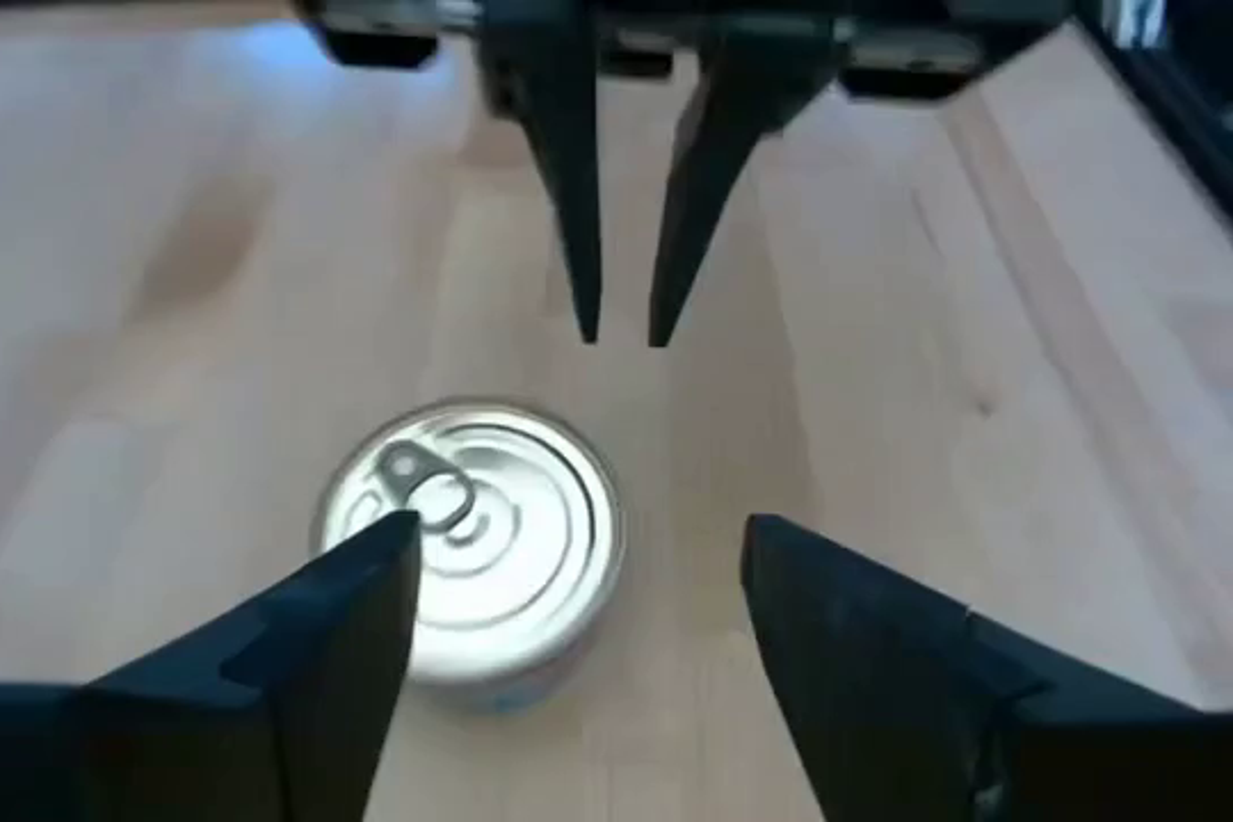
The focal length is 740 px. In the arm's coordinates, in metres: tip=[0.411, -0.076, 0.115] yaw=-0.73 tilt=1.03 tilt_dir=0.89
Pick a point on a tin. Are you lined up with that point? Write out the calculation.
Tin: at (480, 464)
Where the gripper would land, going straight down: (586, 763)
Error right in the picture ~ -0.026 m
Error up in the picture ~ 0.073 m
Picture right, in the arm's axes = (cos(yaw), sin(yaw)) = (cos(-0.73), sin(-0.73)) = (0.745, -0.667)
Picture up, in the arm's axes = (-sin(yaw), cos(yaw)) = (0.667, 0.745)
Move = error right * picture right + error up * picture up = -0.026 * (0.745, -0.667) + 0.073 * (0.667, 0.745) = (0.029, 0.072) m
New position = tip + move = (0.411, -0.076) + (0.029, 0.072) = (0.440, -0.004) m
Distance to move = sqrt(0.029**2 + 0.072**2) = 0.078 m
Lined up (within 0.02 m)? 0.078 >= 0.02, so no
